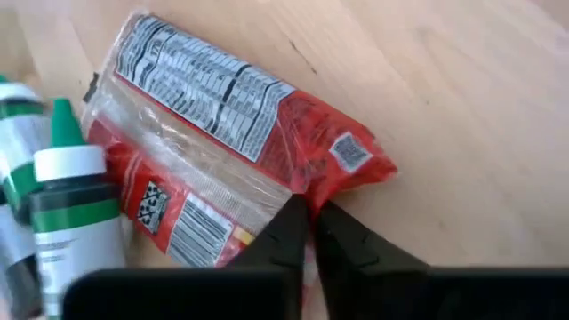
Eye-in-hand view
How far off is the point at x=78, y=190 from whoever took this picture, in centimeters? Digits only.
12.9
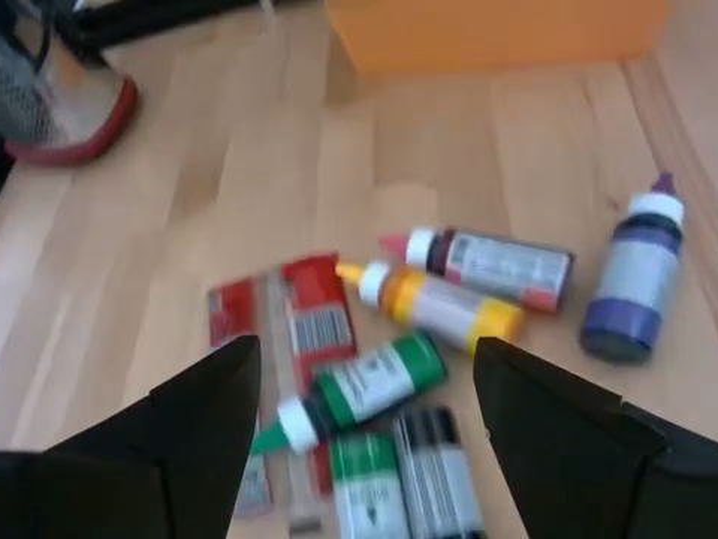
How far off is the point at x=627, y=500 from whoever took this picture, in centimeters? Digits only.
6.3
